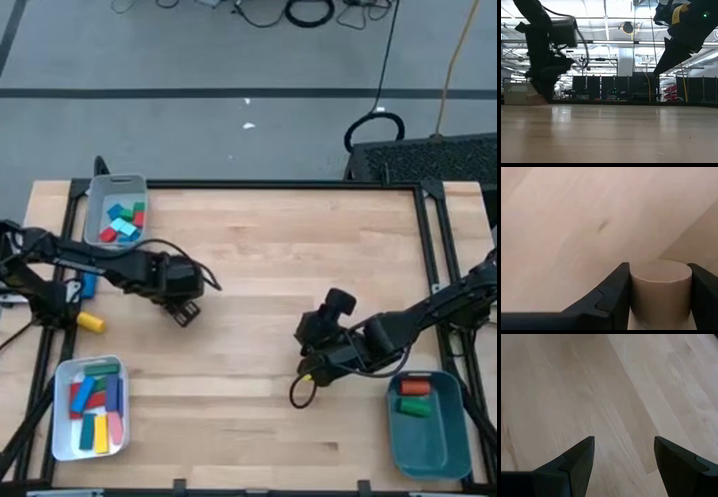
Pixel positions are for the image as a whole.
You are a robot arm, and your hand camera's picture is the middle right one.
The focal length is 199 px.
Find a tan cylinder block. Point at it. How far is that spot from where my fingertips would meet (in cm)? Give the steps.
Where the fingertips would meet: pixel (658, 275), depth ≈ 11.0 cm
Tan cylinder block: pixel (660, 290), depth ≈ 8.3 cm
Ahead = object depth - fingertip depth = 8.3 - 11.0 = -2.7 cm
Right of the fingertips ≈ -0.1 cm
Down from the fingertips ≈ 0.1 cm
Straight-line distance = sqrt(ahead^2 + right^2 + down^2) = sqrt((-2.7)^2 + (-0.1)^2 + 0.1^2) = 2.7 cm
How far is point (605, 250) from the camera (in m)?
0.124
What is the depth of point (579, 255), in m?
0.125
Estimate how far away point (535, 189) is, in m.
0.123
